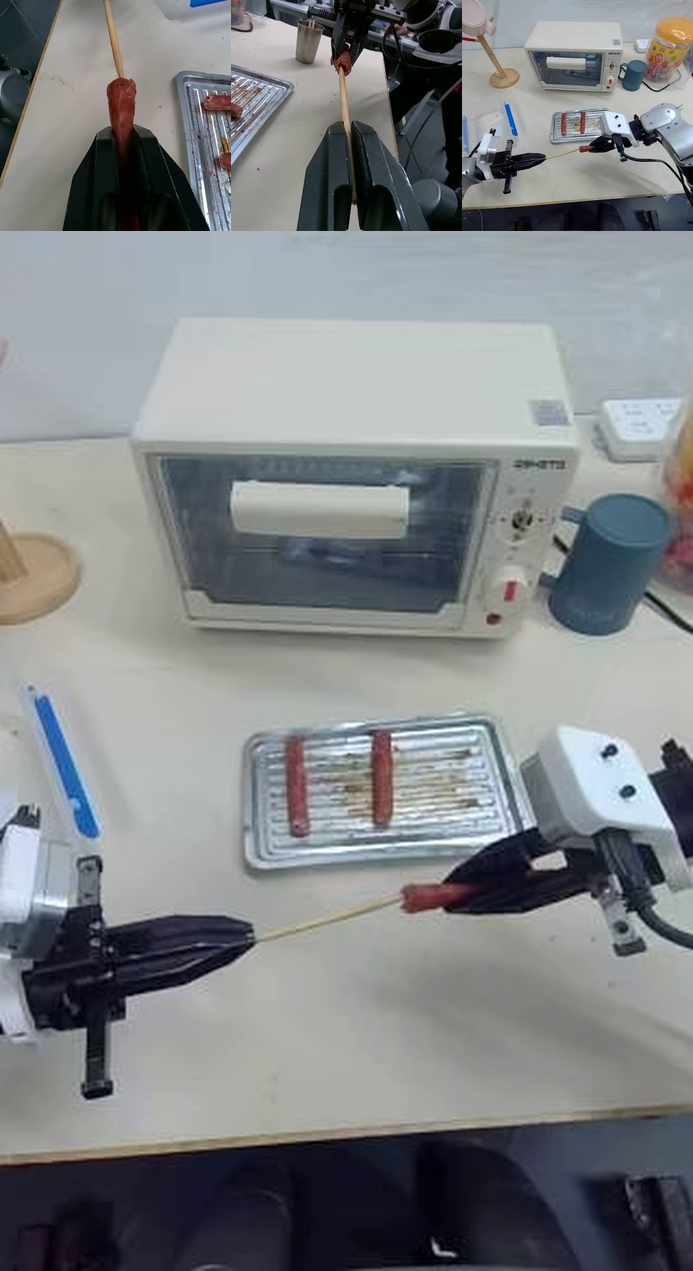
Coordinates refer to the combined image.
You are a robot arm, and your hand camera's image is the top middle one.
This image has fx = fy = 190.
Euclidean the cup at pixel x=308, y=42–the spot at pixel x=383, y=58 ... 34 centimetres.
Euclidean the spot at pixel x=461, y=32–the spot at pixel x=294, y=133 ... 29 centimetres.
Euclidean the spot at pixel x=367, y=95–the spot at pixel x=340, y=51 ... 22 centimetres.
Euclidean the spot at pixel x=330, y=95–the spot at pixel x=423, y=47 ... 19 centimetres.
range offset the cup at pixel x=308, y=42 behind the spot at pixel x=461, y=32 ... 13 centimetres.
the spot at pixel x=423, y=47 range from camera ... 34 centimetres.
